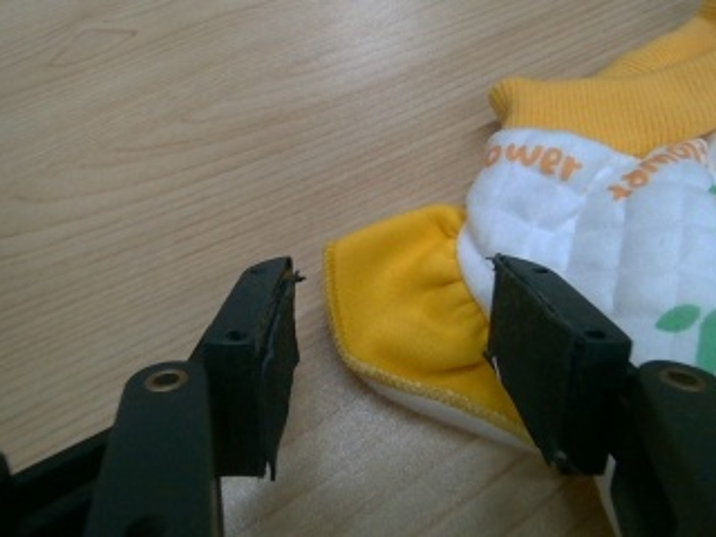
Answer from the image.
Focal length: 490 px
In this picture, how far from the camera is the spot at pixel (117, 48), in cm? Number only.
16.9
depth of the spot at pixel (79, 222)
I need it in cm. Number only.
13.5
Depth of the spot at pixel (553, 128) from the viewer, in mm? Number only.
110
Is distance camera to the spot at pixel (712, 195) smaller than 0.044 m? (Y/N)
N.
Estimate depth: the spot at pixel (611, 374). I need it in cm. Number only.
6.8
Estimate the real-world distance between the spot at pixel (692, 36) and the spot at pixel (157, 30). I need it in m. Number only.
0.173
